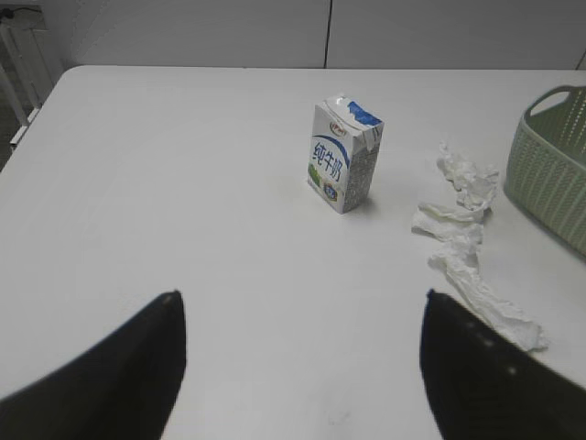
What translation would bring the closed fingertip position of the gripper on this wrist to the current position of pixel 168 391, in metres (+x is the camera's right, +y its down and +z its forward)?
(-0.032, 0.012, -0.014)

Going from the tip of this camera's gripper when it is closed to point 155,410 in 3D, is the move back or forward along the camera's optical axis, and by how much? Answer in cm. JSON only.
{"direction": "back", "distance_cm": 2.2}

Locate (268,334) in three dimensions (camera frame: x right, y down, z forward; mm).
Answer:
(-20, 107, 376)

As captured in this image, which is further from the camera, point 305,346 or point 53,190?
point 53,190

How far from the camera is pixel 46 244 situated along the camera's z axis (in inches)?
17.23

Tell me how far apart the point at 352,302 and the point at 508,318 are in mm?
132

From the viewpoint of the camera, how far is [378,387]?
34.7 centimetres

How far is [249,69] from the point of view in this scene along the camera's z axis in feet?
2.258

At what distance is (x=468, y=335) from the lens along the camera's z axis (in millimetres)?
93

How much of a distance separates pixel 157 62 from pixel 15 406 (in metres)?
0.675

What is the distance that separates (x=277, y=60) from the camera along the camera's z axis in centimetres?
68.6

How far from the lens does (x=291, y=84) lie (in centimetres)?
66.0

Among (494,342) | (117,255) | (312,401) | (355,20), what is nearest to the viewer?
(494,342)

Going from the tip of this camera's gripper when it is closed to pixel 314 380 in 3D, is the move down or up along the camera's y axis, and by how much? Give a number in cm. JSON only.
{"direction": "down", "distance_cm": 10.4}

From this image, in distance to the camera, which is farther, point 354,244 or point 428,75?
point 428,75

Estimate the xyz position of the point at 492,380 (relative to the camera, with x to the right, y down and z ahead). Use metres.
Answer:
(0.036, 0.031, 0.081)

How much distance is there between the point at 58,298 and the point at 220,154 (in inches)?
9.23

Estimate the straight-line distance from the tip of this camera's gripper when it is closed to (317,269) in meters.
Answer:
0.306

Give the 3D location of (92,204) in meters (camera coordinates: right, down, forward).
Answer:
(-0.212, 0.000, 0.477)

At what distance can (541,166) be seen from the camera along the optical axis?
0.445m

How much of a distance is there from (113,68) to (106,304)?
0.420m

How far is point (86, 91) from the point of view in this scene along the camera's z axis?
631 millimetres

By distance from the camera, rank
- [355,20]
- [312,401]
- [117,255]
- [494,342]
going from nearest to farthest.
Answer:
[494,342] → [312,401] → [117,255] → [355,20]

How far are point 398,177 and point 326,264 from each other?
6.17 inches

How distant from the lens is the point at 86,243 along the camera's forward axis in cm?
44.0

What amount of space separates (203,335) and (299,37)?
1.524ft

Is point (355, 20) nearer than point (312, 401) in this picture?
No
